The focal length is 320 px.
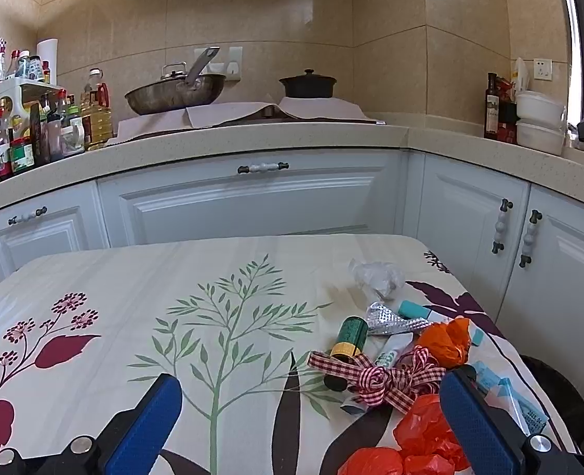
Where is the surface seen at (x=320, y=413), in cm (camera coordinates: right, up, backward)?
(1.9, -12.0, -19.5)

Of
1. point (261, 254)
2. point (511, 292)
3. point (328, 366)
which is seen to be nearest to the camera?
point (328, 366)

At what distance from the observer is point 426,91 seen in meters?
0.86

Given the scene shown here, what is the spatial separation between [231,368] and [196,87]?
0.80 meters

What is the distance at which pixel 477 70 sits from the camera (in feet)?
2.87

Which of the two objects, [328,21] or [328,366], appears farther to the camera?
[328,21]

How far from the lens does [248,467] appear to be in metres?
0.15

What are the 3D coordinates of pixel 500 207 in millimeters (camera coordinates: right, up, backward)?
(408, 74, -535)

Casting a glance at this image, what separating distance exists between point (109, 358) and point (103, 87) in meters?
0.93

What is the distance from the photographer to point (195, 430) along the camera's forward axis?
0.593ft

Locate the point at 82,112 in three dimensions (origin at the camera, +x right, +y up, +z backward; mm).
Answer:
(-651, 419, -786)

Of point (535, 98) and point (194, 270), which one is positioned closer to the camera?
point (194, 270)

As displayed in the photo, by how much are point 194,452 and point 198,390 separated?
2.27 inches

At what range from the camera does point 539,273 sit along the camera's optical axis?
1.571 ft

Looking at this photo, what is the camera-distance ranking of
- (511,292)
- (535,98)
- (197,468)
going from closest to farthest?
(197,468) → (511,292) → (535,98)

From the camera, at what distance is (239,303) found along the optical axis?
1.094 ft

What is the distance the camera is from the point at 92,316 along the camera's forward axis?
315 mm

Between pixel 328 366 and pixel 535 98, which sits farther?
pixel 535 98

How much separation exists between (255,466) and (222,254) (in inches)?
13.10

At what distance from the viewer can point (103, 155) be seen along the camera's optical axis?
0.60 m

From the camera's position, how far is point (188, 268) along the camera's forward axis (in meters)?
0.42

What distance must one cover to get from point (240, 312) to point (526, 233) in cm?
54.9

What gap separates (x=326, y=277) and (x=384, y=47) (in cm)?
104.2
